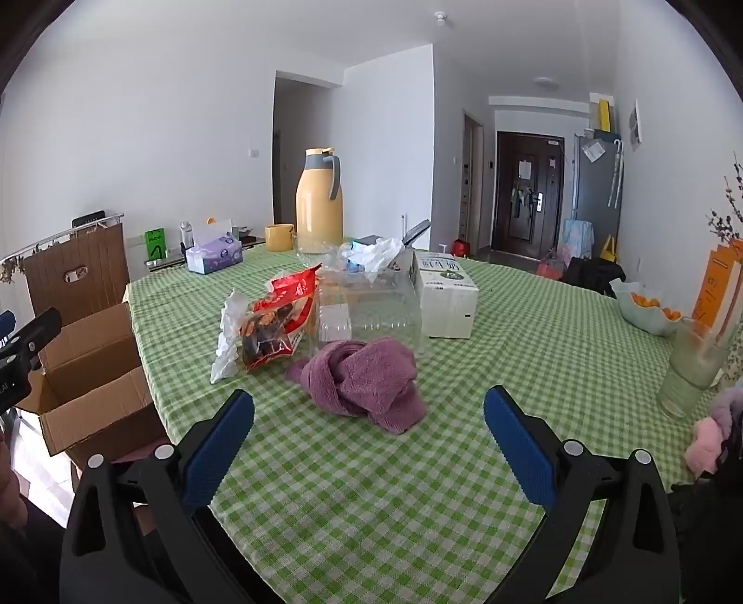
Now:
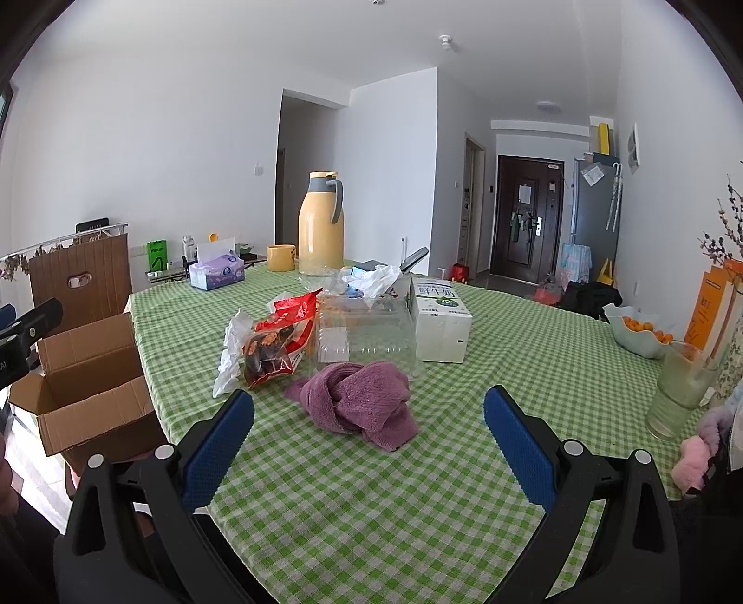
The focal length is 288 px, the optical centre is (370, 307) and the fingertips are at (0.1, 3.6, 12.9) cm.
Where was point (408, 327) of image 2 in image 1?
[413, 302]
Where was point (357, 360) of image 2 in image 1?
[360, 337]
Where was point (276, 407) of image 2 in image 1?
[276, 390]
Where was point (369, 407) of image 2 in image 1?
[374, 388]
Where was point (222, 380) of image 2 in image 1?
[219, 364]
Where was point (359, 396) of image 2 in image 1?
[363, 375]
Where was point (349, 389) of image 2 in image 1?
[352, 369]
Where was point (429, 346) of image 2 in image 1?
[435, 321]
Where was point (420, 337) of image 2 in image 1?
[426, 311]
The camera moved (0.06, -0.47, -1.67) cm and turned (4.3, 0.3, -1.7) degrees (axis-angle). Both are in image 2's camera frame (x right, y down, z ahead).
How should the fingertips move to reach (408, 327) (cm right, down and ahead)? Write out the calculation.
In image 1: (413, 302)
Lens distortion: small
With the camera's turn undone = (413, 302) rotated by (-4.3, -0.3, 1.7) degrees = (411, 325)
Shift in x = 411 - 408 = 3 px, too small to triangulate
Depth by eye ≈ 34.8 cm
Right of the camera = (x - centre x) * depth / focal length = (408 - 370) * 34.8 / 288 = 4.6 cm
Down from the camera = (y - centre y) * depth / focal length = (327 - 307) * 34.8 / 288 = 2.4 cm
Offset = (right, down, depth) - fingertips = (4.6, 2.4, 34.8) - (0.1, 3.6, 12.9) = (4.5, -1.2, 21.9) cm
Would closing now pinch that exact spot? no
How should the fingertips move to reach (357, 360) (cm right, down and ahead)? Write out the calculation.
In image 1: (360, 337)
Lens distortion: small
With the camera's turn undone = (360, 337) rotated by (-4.3, -0.3, 1.7) degrees = (357, 359)
Shift in y = 359 - 360 = -1 px, too small to triangulate
Depth by eye ≈ 30.8 cm
Right of the camera = (x - centre x) * depth / focal length = (357 - 370) * 30.8 / 288 = -1.4 cm
Down from the camera = (y - centre y) * depth / focal length = (360 - 307) * 30.8 / 288 = 5.7 cm
Offset = (right, down, depth) - fingertips = (-1.4, 5.7, 30.8) - (0.1, 3.6, 12.9) = (-1.5, 2.1, 17.9) cm
Would closing now pinch that exact spot? no
